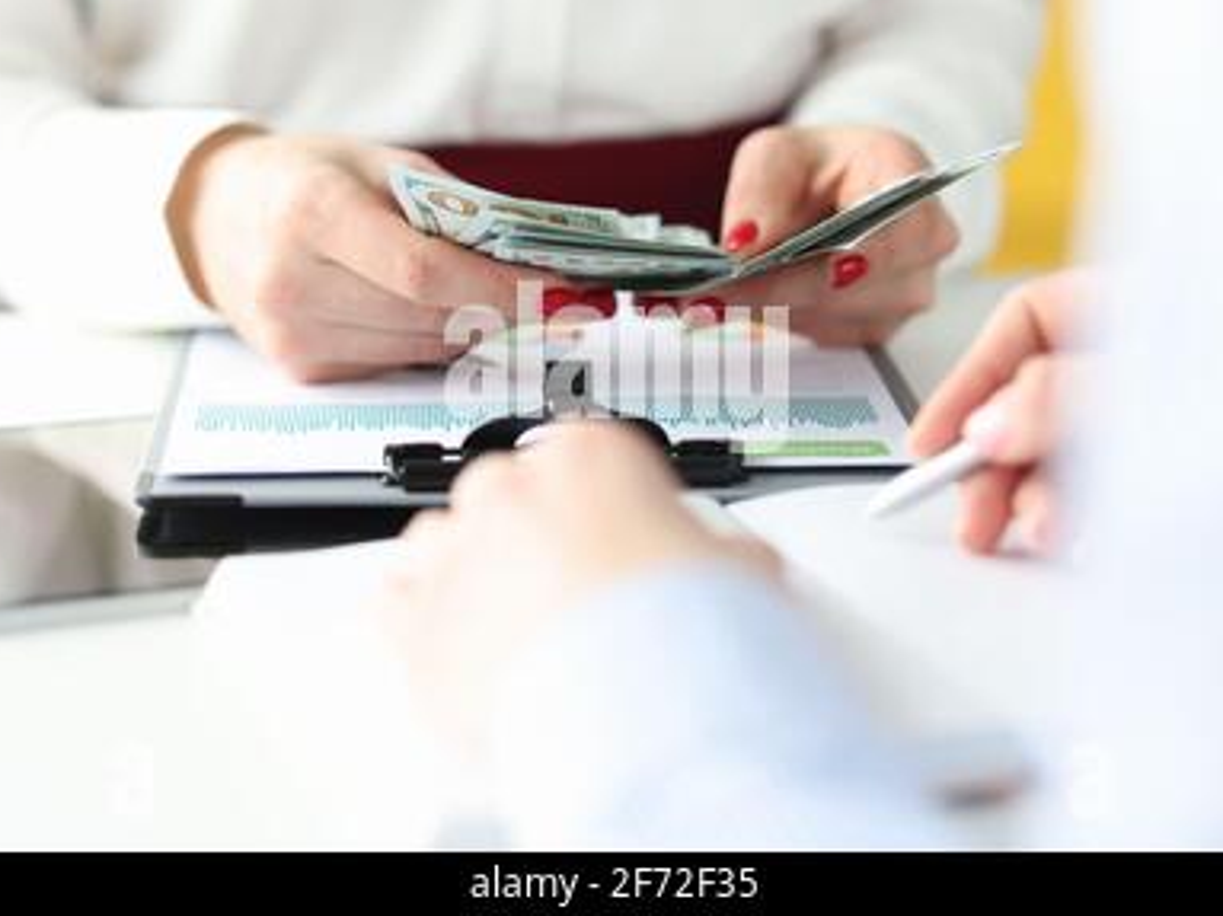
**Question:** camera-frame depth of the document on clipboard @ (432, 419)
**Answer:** Approx. 94.2 cm.

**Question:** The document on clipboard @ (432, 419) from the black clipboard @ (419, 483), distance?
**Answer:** Approx. 7.0 cm.

